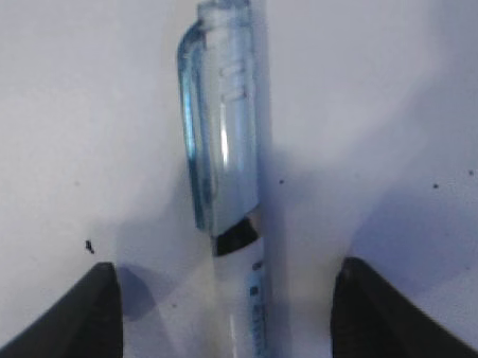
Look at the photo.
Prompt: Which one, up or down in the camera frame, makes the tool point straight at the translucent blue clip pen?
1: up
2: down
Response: 1

